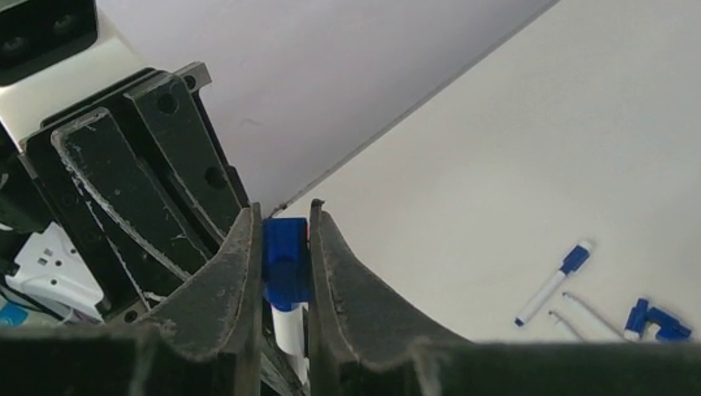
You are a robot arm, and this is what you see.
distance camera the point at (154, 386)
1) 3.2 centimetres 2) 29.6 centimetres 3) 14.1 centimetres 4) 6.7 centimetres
1
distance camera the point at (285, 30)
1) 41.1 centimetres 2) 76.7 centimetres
2
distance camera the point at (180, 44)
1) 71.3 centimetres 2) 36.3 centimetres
1
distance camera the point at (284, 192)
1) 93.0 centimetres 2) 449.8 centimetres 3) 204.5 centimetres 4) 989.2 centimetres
1
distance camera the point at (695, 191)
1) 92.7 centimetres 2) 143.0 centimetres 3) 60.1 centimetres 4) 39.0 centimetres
3
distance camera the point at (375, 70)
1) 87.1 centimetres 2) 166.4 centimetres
1
